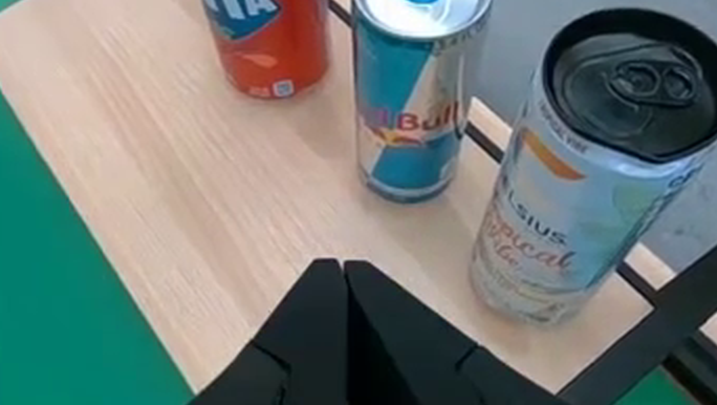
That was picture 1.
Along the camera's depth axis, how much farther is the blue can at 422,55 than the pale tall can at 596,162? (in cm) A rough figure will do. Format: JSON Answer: {"answer_cm": 5}
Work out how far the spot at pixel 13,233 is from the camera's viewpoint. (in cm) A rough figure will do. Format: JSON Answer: {"answer_cm": 41}
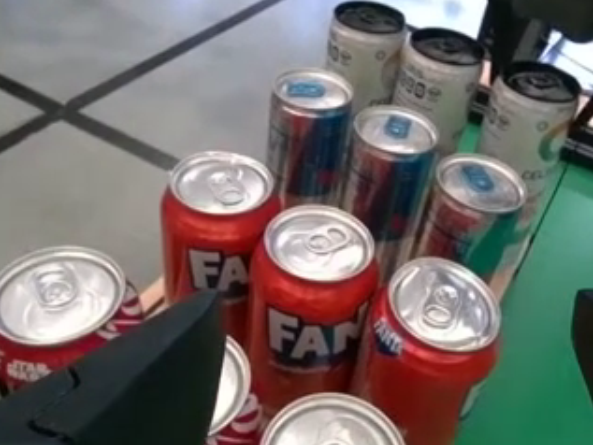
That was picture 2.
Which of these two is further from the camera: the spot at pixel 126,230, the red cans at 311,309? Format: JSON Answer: {"answer": "spot at pixel 126,230"}
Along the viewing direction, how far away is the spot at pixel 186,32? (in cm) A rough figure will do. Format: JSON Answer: {"answer_cm": 246}
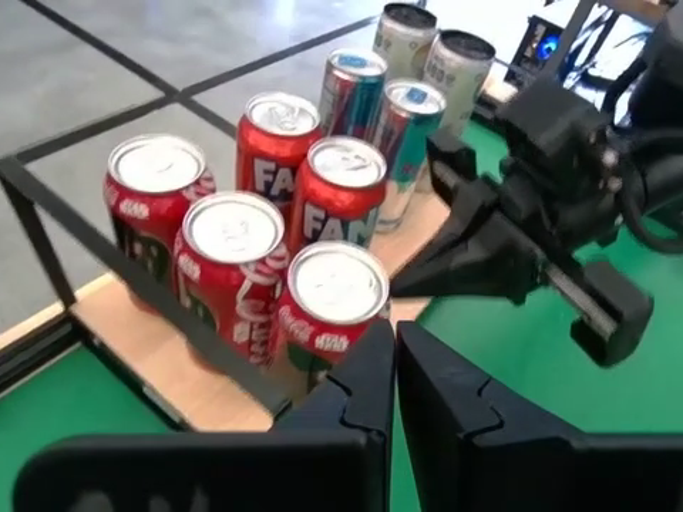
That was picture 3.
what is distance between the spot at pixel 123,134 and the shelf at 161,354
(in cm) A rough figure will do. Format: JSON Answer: {"answer_cm": 161}
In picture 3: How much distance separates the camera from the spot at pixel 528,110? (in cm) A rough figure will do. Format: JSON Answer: {"answer_cm": 24}
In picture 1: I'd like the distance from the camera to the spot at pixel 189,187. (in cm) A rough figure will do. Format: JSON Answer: {"answer_cm": 37}
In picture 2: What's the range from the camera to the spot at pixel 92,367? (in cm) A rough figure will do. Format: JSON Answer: {"answer_cm": 8}
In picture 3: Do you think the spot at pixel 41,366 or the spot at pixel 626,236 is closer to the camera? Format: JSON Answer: {"answer": "spot at pixel 41,366"}
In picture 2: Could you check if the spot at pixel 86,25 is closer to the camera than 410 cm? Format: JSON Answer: {"answer": true}
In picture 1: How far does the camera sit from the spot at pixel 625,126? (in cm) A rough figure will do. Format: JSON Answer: {"answer_cm": 20}
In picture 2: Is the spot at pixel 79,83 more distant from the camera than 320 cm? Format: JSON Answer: {"answer": false}
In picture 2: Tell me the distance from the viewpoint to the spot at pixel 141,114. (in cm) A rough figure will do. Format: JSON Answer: {"answer_cm": 199}
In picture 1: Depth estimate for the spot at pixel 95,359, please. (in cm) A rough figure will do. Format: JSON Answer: {"answer_cm": 37}
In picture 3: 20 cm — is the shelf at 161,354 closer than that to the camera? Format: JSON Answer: {"answer": false}
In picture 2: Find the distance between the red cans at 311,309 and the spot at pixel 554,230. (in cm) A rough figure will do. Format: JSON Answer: {"answer_cm": 41}
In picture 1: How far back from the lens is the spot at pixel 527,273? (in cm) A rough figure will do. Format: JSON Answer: {"answer_cm": 29}
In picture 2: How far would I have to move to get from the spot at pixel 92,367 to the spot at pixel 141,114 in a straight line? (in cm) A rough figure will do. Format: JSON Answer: {"answer_cm": 200}
